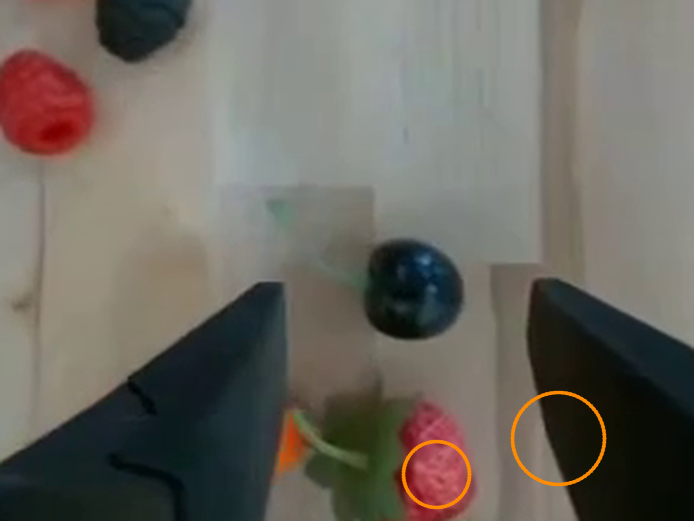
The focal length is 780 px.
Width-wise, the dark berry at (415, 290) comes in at 0.024 m.
